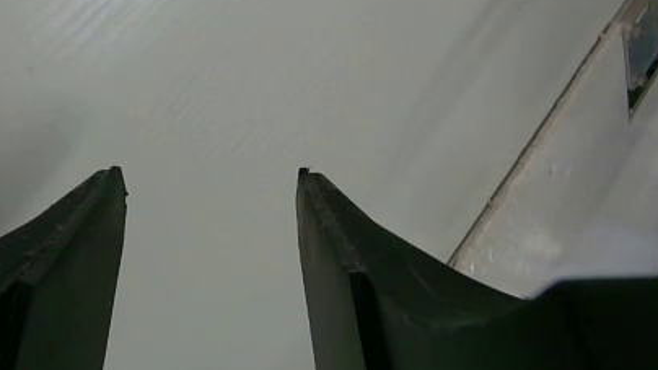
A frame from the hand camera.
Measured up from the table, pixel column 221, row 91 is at 0mm.
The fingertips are 82mm off the table.
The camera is 188mm above the table.
